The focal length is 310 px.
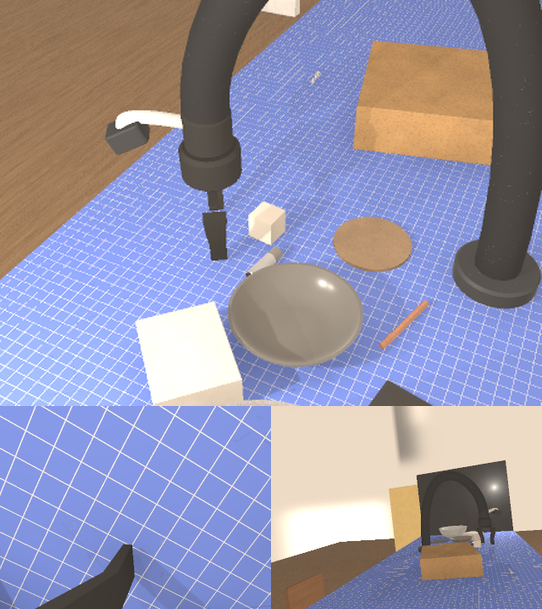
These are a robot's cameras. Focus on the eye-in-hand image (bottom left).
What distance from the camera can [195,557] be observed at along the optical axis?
0.160 meters

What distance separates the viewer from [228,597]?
0.166 meters

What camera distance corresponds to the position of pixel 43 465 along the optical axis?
0.155 meters

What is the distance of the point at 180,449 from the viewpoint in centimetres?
14.4

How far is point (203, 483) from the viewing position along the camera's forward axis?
0.483ft

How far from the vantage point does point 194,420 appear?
13.9 centimetres

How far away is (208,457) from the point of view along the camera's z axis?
143 mm

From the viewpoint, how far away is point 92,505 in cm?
15.8

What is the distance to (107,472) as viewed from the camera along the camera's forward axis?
0.152 m
